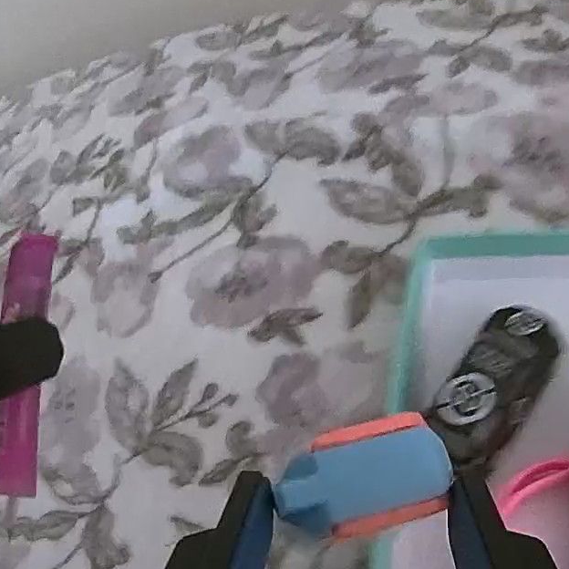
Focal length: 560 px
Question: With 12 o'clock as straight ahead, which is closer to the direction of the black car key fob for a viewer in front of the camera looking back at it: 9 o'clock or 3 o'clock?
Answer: 9 o'clock

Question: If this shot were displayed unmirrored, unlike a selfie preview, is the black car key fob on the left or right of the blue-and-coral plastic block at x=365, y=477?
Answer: Right

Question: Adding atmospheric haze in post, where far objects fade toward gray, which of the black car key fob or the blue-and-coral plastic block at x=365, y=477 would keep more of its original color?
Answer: The blue-and-coral plastic block

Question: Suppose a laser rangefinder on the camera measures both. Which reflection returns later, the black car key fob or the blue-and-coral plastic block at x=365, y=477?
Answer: The black car key fob

